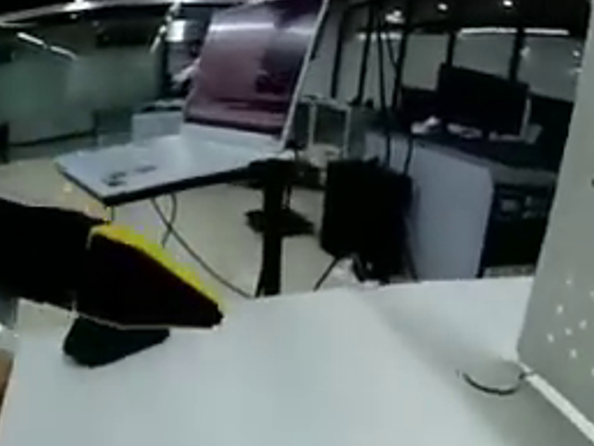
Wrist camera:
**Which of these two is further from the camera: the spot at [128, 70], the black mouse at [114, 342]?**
spot at [128, 70]

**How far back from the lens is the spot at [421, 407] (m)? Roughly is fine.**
0.3

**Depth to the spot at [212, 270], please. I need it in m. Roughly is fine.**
2.6

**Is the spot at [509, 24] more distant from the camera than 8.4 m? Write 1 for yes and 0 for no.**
0

